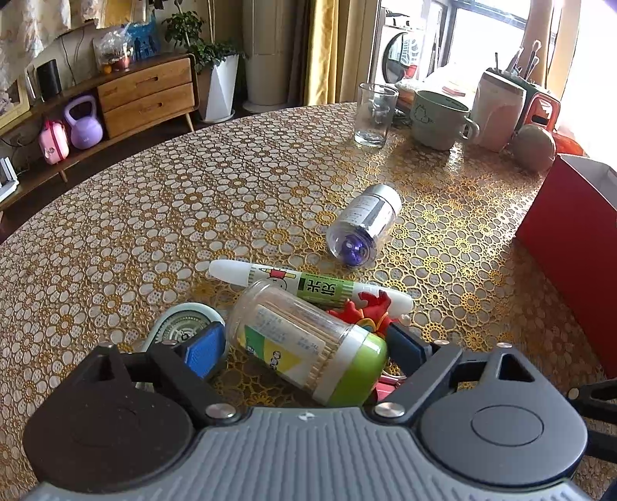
Query: how far away is the point at 88,342 from the camera in this shot
Answer in cm. Just the number.
Result: 16
Query: Relative to the camera, is the point at 289,109 nearer than the point at 481,181?
Result: no
Query: closer to camera: the point at 267,42 or the point at 485,391?
Result: point at 485,391
Query: please estimate depth for the point at 490,448
Answer in cm. Just the number.
Result: 4
Query: What's the distance to the point at 329,102 from the camera position? Answer in cm. Just the number.
Result: 155
Query: Any idea how far the point at 329,102 is from the point at 490,448? Answer in cm. Just the number.
Result: 179
